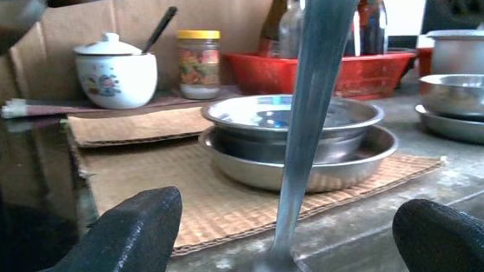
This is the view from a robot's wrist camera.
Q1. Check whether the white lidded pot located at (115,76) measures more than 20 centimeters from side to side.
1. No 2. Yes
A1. 1

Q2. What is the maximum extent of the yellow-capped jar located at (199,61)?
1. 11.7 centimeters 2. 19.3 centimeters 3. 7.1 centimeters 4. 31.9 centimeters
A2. 1

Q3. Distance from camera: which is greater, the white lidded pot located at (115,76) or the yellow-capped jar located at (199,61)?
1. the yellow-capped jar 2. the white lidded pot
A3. 1

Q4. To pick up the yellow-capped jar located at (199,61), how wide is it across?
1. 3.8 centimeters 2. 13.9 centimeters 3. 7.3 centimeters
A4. 3

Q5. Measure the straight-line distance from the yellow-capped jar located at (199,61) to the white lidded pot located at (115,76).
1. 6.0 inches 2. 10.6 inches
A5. 1

